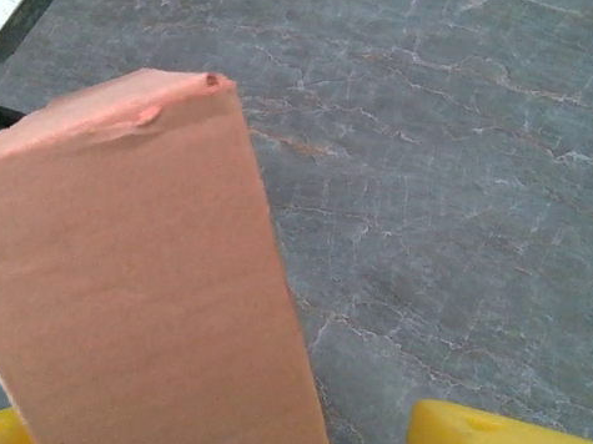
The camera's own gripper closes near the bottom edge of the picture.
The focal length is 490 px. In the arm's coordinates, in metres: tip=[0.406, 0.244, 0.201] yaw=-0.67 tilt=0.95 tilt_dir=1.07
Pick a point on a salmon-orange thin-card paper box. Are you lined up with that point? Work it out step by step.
Salmon-orange thin-card paper box: at (99, 240)
Spot straight below the gripper: (229, 425)
Gap right in the picture ~ -0.005 m
Gap up in the picture ~ 0.016 m
Picture right, in the arm's axes = (cos(yaw), sin(yaw)) = (cos(-0.67), sin(-0.67)) = (0.784, -0.621)
Picture up, in the arm's axes = (-sin(yaw), cos(yaw)) = (0.621, 0.784)
Move = gap right * picture right + gap up * picture up = -0.005 * (0.784, -0.621) + 0.016 * (0.621, 0.784) = (0.006, 0.016) m
Target = tip + move = (0.406, 0.244) + (0.006, 0.016) = (0.412, 0.260) m
Length of the move = sqrt(0.006**2 + 0.016**2) = 0.017 m
Lined up (within 0.02 m)? 0.017 < 0.02, so yes
